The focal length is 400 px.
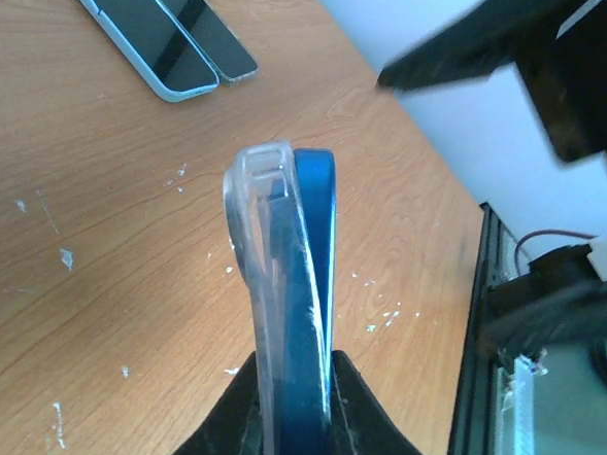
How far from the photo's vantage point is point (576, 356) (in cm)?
74.4

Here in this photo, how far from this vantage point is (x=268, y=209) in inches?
2.50

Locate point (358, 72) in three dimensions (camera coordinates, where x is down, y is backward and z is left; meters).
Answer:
(-0.267, -0.698, -0.094)

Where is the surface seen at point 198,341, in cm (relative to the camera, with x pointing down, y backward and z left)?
(7.2, -25.1, 6.6)

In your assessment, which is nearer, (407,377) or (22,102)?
(22,102)

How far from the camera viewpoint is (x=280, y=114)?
17.86 inches

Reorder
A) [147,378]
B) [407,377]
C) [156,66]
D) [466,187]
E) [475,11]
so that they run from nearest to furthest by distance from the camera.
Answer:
[475,11], [147,378], [156,66], [407,377], [466,187]

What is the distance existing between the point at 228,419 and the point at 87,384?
17.5 cm

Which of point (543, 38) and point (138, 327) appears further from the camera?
point (138, 327)

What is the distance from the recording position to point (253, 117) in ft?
1.357

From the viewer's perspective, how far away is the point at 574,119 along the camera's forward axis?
0.162 metres

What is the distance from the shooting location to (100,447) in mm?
189

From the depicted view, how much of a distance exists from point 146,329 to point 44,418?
66 mm

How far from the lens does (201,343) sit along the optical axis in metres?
0.252

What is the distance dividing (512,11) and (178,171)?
0.244 metres

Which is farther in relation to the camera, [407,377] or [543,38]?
[407,377]

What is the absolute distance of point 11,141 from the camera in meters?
0.230

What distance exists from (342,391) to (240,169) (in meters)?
0.042

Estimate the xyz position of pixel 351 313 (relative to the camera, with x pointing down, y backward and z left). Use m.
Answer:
(0.078, -0.369, -0.044)

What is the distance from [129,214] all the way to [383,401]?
0.253 m

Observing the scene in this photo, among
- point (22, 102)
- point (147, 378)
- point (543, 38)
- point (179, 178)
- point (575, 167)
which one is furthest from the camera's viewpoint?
point (575, 167)

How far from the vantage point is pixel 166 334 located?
0.785 ft

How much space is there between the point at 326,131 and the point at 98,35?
0.274 m
